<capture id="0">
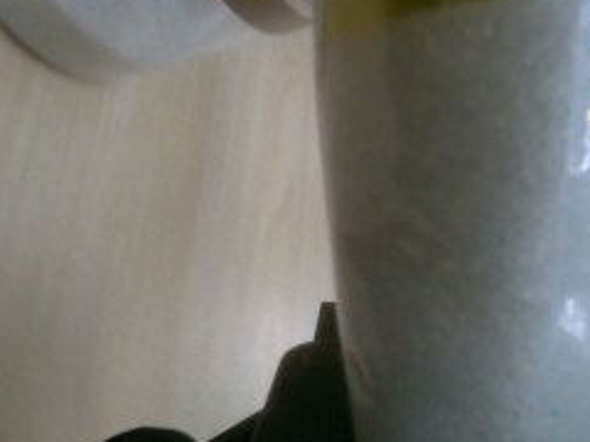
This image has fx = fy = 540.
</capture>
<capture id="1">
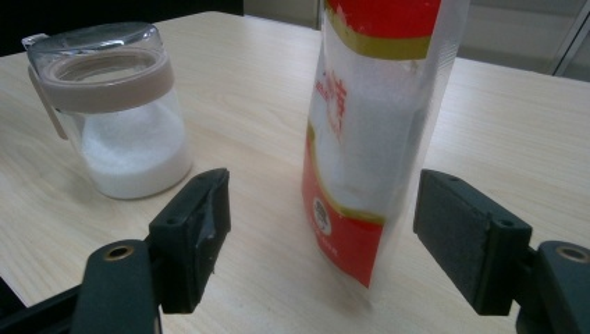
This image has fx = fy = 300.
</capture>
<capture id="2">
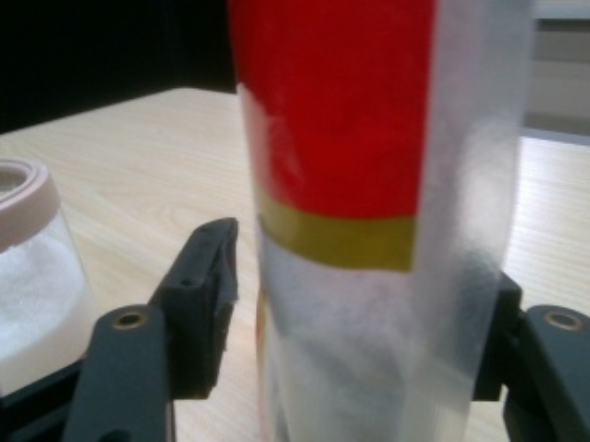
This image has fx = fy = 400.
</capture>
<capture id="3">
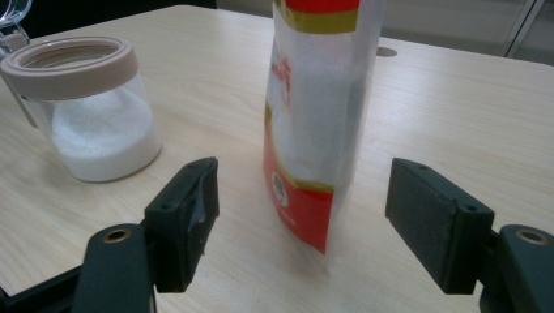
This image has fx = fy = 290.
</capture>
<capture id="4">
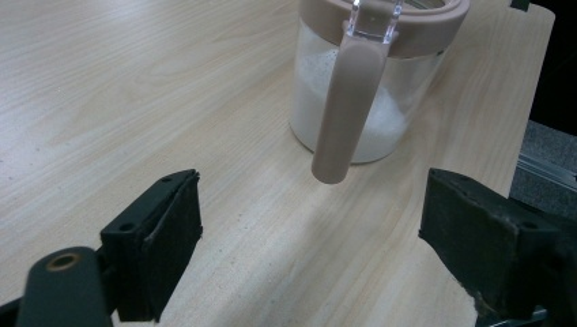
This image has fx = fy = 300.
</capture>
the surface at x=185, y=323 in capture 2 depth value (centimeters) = 7.2
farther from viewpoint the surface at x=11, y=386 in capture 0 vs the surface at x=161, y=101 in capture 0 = surface at x=161, y=101 in capture 0
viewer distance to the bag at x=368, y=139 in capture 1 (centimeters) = 11.0
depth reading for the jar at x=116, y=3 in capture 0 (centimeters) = 16.6
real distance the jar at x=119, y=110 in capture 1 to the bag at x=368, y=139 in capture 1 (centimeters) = 15.6
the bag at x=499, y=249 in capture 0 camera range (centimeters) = 5.1
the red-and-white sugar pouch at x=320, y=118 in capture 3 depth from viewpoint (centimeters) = 10.7
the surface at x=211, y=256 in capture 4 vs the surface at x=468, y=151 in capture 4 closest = surface at x=211, y=256 in capture 4
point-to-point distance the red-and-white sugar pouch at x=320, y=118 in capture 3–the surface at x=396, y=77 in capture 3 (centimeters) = 32.3
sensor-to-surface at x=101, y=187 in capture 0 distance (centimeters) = 21.3
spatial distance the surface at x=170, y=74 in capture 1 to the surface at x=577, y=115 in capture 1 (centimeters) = 43.2
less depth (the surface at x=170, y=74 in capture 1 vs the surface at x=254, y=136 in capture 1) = surface at x=170, y=74 in capture 1
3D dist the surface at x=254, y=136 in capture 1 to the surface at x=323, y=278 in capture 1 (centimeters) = 16.7
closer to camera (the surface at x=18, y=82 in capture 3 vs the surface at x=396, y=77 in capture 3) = surface at x=18, y=82 in capture 3
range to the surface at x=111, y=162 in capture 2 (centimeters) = 43.5
